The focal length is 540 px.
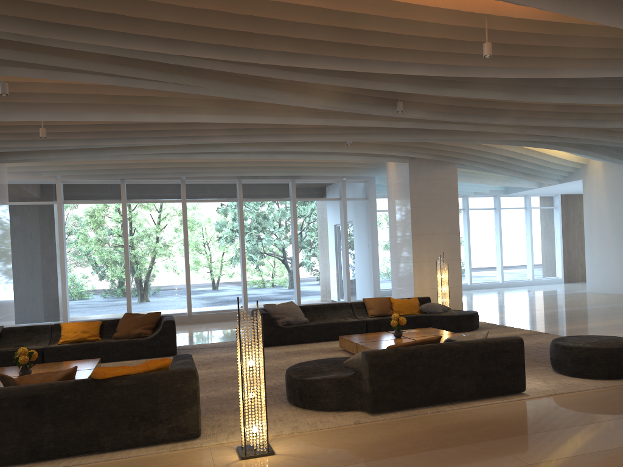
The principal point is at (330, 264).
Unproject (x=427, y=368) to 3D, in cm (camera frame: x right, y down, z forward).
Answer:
(90, 96, 499)

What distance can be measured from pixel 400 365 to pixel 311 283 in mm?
9487

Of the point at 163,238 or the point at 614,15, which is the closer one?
the point at 614,15

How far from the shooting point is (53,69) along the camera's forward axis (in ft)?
18.9

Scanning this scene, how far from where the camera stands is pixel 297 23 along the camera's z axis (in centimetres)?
539

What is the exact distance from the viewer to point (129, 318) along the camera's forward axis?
8.84 m

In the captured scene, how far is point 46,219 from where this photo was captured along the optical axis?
12406 millimetres

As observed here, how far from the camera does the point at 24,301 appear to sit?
1228cm

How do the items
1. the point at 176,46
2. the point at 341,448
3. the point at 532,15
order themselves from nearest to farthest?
the point at 341,448 < the point at 176,46 < the point at 532,15

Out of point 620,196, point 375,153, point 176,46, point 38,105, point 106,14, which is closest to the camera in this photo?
point 106,14

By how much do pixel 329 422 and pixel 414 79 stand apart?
4414 millimetres

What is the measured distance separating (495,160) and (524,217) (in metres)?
8.07

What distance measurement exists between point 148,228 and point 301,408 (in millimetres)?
9176

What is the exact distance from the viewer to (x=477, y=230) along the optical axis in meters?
20.3

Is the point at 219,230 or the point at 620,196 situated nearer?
the point at 219,230

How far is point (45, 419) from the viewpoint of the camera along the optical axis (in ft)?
13.3

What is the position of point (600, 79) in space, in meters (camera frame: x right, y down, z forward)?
(3.81, -2.60, 7.60)

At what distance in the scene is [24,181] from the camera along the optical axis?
12.2m

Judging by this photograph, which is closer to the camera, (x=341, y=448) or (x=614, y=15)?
(x=341, y=448)

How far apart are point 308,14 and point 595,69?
370 centimetres

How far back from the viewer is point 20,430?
13.1 feet

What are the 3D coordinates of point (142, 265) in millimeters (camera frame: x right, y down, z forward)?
(-4532, 19, 13040)

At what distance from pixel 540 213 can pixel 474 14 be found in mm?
16822
